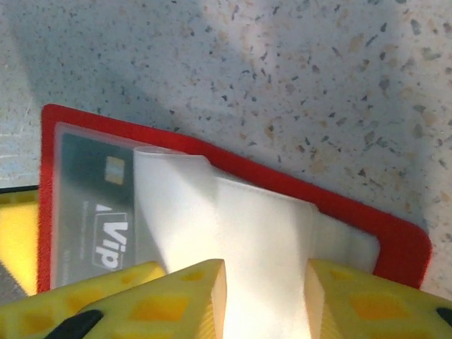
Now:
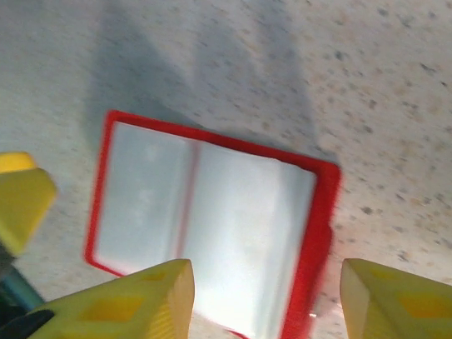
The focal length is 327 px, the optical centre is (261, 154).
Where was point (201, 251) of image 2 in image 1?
hidden
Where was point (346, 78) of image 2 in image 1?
[416, 39]
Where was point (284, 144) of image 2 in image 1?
[301, 162]
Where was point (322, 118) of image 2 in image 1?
[368, 118]
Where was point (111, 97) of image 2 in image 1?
[74, 89]
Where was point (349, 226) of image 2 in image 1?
hidden
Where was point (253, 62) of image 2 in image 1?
[244, 22]
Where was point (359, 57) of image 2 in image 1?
out of view
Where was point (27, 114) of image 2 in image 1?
[3, 112]
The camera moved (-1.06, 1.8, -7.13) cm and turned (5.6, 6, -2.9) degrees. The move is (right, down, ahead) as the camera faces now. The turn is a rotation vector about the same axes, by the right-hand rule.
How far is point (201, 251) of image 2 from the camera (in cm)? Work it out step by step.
Match in image 1: hidden, so can't triangulate
Estimated depth ~ 18.9 cm
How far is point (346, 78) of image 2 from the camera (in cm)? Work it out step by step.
Match in image 1: (416, 39)
Lens distortion: small
Corrected for the turn = (416, 39) rotated by (-5.6, -6, 2.9) degrees = (377, 84)
Parallax in x = 377 - 346 = 31 px
Pixels from centre = 377 - 261 = 116 px
Depth = (focal length * move right - pixels from centre * move ahead) / parallax = (327 * (-1.06) - 116 * (-7.13)) / 31 = (-346.62 - (-827.08)) / 31 = 480.46 / 31 = 15.5 cm
